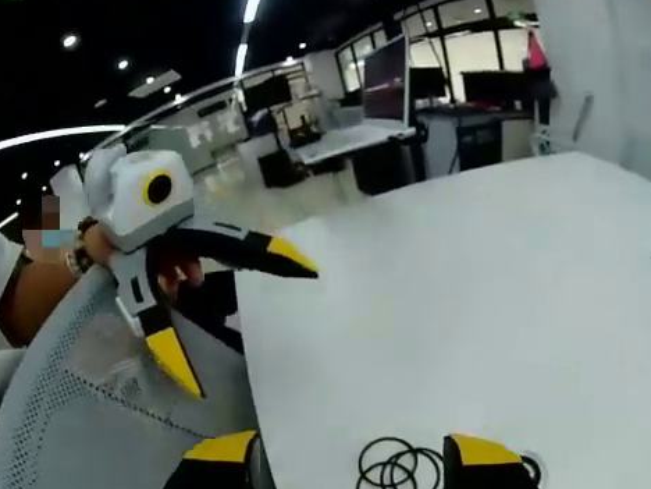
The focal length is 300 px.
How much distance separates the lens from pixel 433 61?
3.260 metres

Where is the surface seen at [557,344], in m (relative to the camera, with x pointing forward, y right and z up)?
(0.204, 0.221, -0.087)

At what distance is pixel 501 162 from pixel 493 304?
208.0 cm

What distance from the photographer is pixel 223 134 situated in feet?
14.550

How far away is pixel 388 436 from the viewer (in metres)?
0.186

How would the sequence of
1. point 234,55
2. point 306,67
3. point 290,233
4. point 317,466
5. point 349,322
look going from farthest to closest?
point 306,67 > point 234,55 > point 290,233 > point 349,322 > point 317,466

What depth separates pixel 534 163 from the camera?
659mm

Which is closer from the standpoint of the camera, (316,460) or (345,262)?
(316,460)

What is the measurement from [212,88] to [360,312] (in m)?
4.980

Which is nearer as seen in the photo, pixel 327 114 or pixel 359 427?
pixel 359 427

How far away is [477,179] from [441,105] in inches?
74.78

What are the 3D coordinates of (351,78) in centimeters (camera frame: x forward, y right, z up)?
(440.2, 36.0, 282.4)

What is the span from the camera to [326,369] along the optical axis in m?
0.261

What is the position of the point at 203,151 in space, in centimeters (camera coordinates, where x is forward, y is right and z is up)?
(447.5, -203.5, 161.0)

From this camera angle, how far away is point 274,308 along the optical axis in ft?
1.202

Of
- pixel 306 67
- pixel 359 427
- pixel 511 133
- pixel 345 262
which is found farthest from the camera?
pixel 306 67

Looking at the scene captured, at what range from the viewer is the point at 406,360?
247mm

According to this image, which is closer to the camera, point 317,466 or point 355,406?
point 317,466

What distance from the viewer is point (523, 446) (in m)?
0.140

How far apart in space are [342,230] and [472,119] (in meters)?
1.786

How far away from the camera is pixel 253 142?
3258 millimetres

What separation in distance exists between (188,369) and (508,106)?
8.566 ft

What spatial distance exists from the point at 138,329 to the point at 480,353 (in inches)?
10.94
